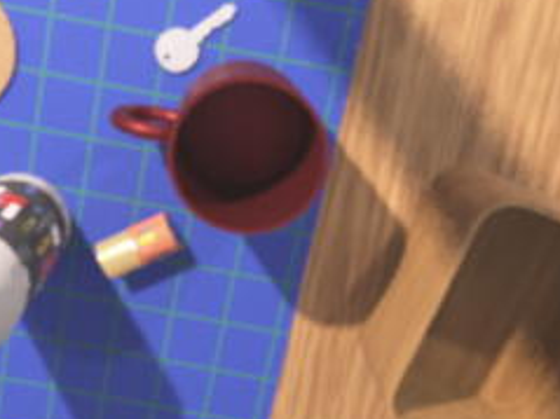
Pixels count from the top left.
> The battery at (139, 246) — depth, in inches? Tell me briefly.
Depth: 18 inches.
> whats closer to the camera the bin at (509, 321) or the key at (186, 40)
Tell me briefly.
The key is closer.
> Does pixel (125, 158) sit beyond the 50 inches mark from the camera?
No.
